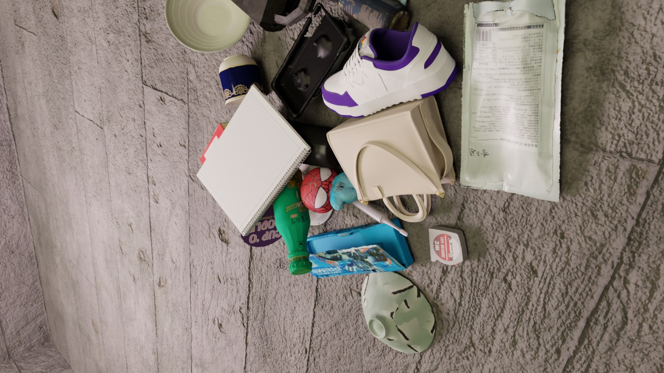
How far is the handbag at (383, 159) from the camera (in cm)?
78.2
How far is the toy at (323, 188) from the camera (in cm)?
88.9
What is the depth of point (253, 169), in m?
0.92
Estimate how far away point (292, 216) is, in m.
0.89
